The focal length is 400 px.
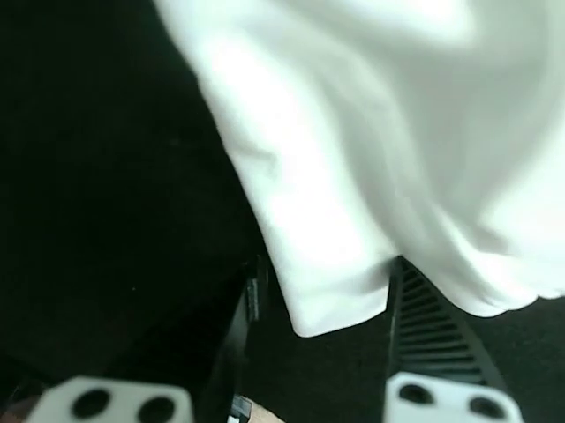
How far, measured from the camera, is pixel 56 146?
110 millimetres

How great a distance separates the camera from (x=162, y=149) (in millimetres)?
109

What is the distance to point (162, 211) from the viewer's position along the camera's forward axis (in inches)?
4.76

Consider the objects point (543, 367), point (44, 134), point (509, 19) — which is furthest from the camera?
point (543, 367)

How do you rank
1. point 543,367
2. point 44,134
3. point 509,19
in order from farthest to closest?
1. point 543,367
2. point 44,134
3. point 509,19

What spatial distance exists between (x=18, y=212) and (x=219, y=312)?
2.87 inches

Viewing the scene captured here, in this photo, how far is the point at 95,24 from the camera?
0.092 m

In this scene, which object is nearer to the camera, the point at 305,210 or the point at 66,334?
the point at 305,210

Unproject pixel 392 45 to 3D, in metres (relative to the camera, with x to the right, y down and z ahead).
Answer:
(0.023, -0.038, 0.091)

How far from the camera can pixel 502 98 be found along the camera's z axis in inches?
3.78

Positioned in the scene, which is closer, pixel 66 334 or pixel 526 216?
pixel 526 216

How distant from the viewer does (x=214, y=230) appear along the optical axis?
4.87 inches

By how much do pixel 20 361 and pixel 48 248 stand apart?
2.65 inches

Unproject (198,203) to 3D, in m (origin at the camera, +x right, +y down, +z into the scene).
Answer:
(-0.028, -0.003, 0.119)

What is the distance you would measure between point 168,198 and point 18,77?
1.87 inches

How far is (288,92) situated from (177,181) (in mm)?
42

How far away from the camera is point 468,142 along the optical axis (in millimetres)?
104

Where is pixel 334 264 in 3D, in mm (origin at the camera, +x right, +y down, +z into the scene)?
(13, 17, 124)

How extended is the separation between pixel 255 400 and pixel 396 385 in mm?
108

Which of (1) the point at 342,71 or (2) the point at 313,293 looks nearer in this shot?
(1) the point at 342,71

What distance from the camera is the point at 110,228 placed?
12.5cm

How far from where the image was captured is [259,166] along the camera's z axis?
0.347 feet
